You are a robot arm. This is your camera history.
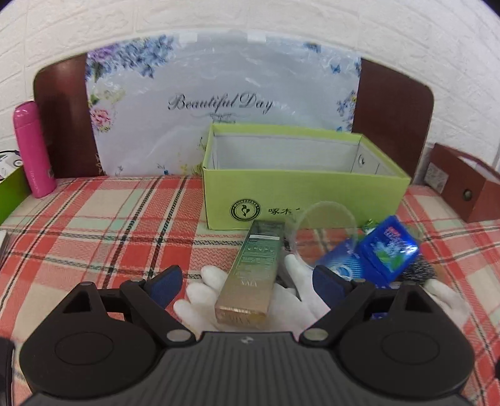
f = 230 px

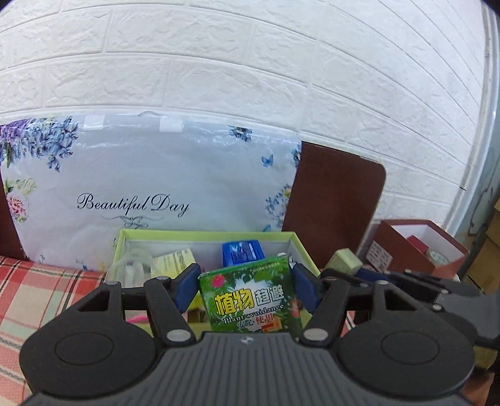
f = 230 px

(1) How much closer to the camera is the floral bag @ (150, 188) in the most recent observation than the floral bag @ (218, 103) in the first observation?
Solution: 5.1 cm.
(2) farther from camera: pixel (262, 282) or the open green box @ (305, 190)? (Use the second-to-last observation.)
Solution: The open green box @ (305, 190).
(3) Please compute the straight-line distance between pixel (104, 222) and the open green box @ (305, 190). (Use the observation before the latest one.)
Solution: 27.4 cm.
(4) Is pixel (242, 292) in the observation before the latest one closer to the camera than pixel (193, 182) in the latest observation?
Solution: Yes.
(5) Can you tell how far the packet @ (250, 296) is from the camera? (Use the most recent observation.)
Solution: 13.0 cm.
